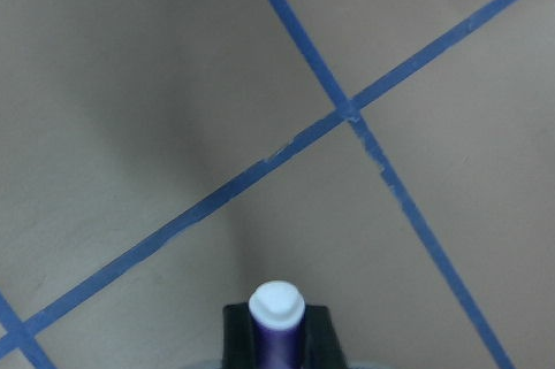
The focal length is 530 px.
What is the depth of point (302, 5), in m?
0.342
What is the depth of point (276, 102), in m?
0.339
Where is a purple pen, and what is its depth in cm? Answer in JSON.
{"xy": [275, 304], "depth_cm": 14.8}
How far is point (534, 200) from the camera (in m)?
0.372
